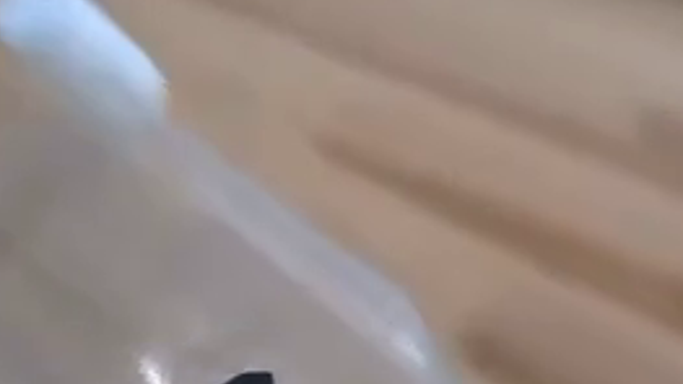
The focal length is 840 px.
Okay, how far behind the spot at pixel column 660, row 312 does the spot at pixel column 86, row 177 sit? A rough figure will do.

approx. 17 cm

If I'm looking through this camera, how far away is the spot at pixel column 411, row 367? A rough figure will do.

approx. 29 cm

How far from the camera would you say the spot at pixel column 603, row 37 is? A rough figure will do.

approx. 33 cm

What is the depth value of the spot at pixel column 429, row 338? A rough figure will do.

approx. 29 cm

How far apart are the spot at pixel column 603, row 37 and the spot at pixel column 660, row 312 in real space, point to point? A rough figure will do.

approx. 12 cm

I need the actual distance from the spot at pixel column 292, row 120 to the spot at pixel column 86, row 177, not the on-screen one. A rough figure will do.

approx. 12 cm

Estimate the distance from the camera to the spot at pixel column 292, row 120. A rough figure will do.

approx. 38 cm

